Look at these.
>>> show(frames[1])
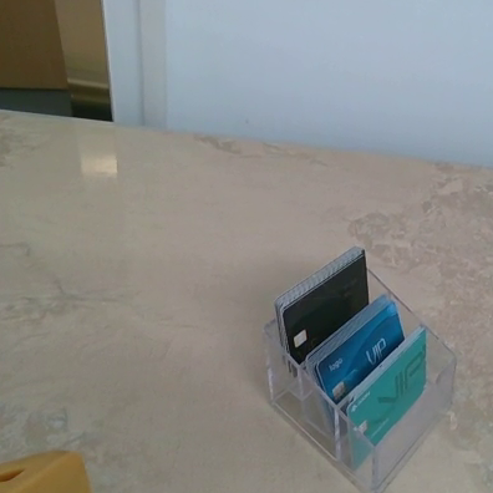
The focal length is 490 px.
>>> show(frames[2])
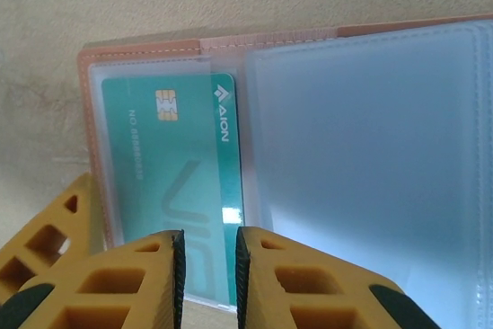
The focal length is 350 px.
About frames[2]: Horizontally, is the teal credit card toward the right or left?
Left.
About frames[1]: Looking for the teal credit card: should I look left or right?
Right.
